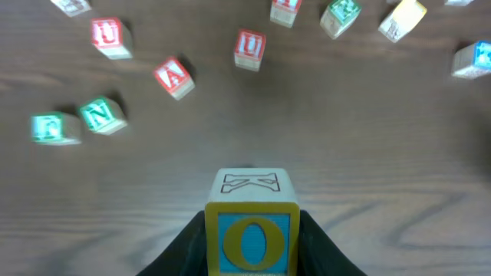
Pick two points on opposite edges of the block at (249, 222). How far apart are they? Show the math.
Actual size ≈ 2.8 cm
Opposite edges: (205, 222), (298, 222)
Size in the image = 298 - 205 = 93 px
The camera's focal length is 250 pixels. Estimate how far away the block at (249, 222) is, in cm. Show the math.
Distance = focal length · actual size / size in the image = 250 · 2.8 / 93 = 7.5 cm
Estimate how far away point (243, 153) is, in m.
0.300
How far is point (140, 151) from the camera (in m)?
0.297
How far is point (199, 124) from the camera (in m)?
0.301
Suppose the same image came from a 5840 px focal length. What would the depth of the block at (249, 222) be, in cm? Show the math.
Distance = focal length · actual size / size in the image = 5840 · 2.8 / 93 = 175.8 cm
